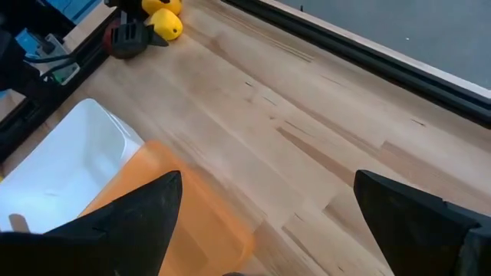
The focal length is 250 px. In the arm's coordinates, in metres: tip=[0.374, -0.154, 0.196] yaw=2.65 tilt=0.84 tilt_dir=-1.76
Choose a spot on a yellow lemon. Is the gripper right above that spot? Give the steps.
Yellow lemon: at (166, 22)
Spot straight below the gripper: (317, 225)
Gap right in the picture ≈ -0.225 m
Gap up in the picture ≈ 0.348 m
Picture right, in the arm's axes = (cos(yaw), sin(yaw)) = (cos(2.65), sin(2.65)) = (-0.882, 0.472)
Picture up, in the arm's axes = (-sin(yaw), cos(yaw)) = (-0.472, -0.882)
Move = gap right * picture right + gap up * picture up = -0.225 * (-0.882, 0.472) + 0.348 * (-0.472, -0.882) = (0.034, -0.413) m
Goal = tip + move = (0.374, -0.154) + (0.034, -0.413) = (0.408, -0.567) m
Length of the move = sqrt(0.034^2 + (-0.413)^2) = 0.414 m
Lined up (within 0.02 m)? 0.414 >= 0.02, so no
